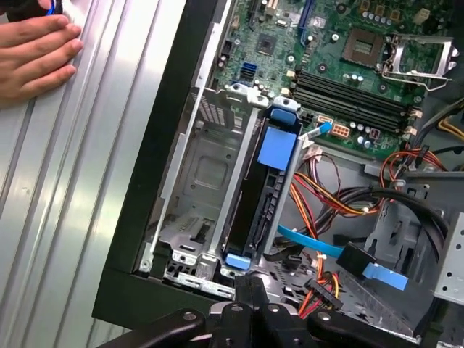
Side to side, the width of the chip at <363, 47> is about 1.7 inches.
